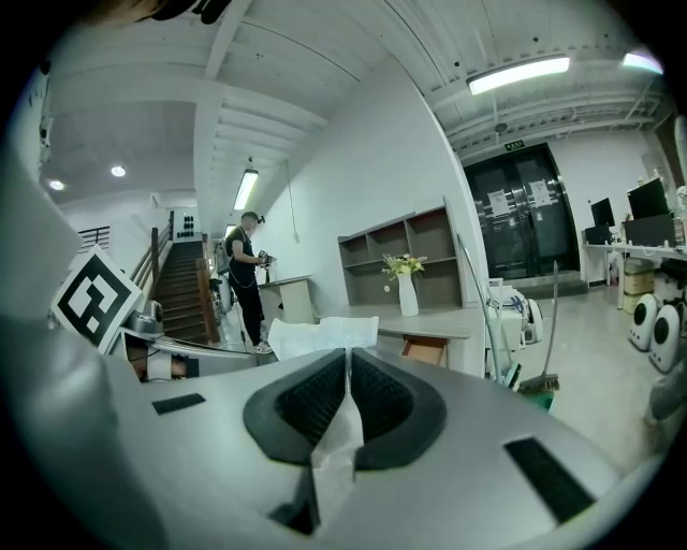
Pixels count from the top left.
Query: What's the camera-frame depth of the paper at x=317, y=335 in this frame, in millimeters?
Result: 115 mm
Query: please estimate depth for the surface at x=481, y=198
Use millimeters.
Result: 2486 mm
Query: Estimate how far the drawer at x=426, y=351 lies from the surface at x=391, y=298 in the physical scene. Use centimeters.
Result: 57.5 cm
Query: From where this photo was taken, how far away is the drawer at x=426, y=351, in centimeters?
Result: 64.9 cm
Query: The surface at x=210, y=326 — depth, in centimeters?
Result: 201.1 cm
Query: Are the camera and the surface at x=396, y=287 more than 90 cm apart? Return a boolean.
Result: true
